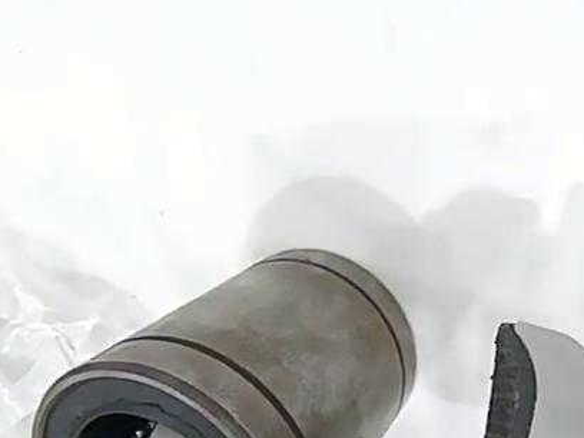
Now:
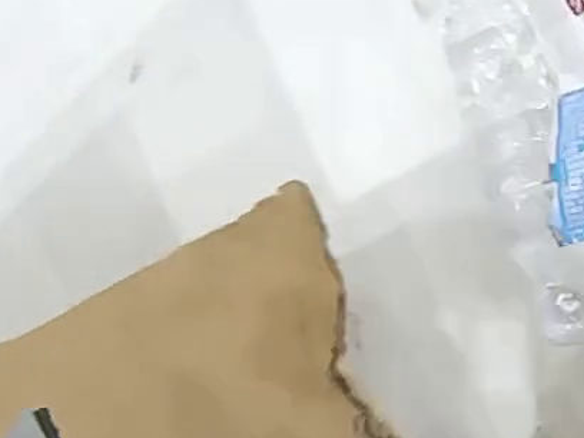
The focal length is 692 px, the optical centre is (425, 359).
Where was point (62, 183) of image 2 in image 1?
out of view
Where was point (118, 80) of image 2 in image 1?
out of view
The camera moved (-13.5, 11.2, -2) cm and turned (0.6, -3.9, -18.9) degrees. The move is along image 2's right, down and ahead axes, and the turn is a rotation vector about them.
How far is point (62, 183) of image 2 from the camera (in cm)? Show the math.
In image 1: out of view, so can't triangulate
Estimated depth ≈ 38.8 cm
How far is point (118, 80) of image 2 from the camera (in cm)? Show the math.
In image 1: out of view, so can't triangulate
Estimated depth ≈ 34.7 cm
